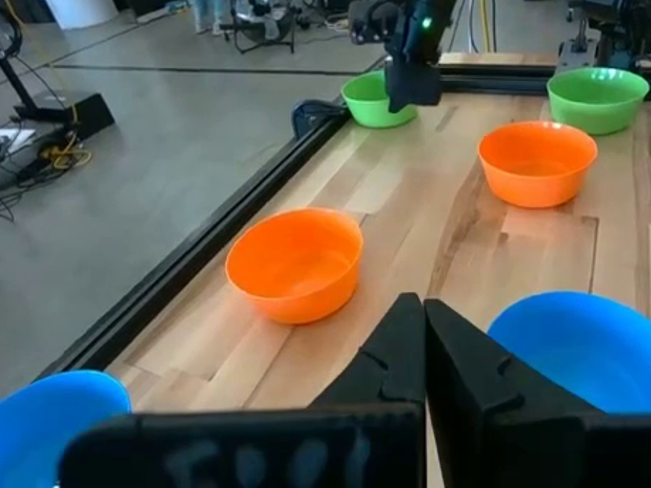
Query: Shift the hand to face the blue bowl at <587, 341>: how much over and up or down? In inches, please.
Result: 5.2 inches right / 4.9 inches down.
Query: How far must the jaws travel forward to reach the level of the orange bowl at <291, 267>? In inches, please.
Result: Around 12.2 inches.
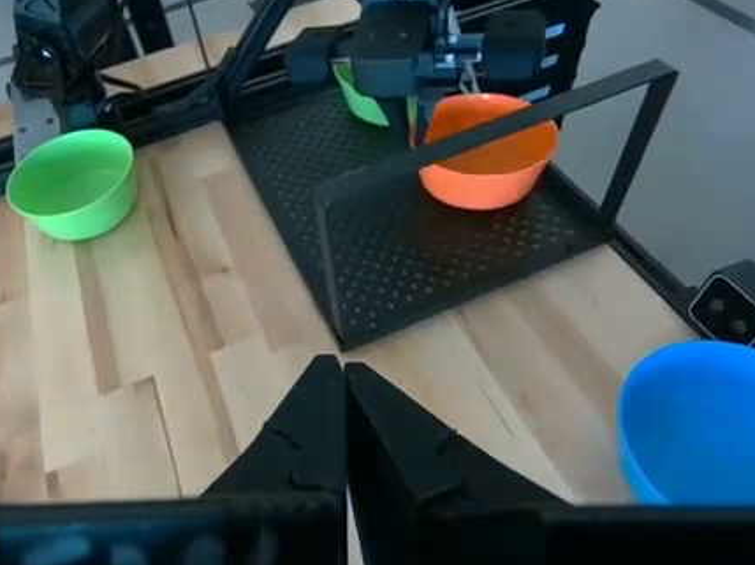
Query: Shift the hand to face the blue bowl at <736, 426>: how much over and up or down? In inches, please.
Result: 10.1 inches right / 5.6 inches down.
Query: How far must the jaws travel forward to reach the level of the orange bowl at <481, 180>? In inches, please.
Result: Around 13.7 inches.
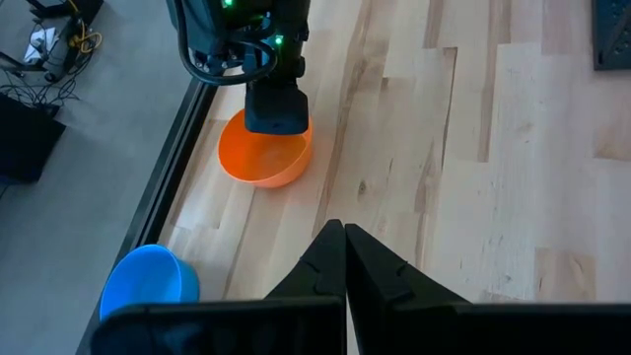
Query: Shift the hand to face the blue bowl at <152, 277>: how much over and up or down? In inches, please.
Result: 9.0 inches left / 8.1 inches down.
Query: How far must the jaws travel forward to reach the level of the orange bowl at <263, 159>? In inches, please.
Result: Around 12.5 inches.
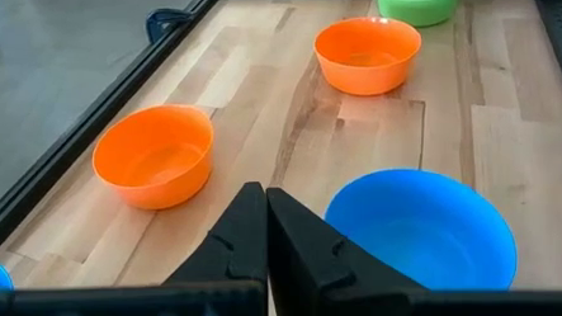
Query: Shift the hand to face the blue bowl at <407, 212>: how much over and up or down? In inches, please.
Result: 5.1 inches right / 4.5 inches down.
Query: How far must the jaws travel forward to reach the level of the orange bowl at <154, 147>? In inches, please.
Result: Around 12.7 inches.
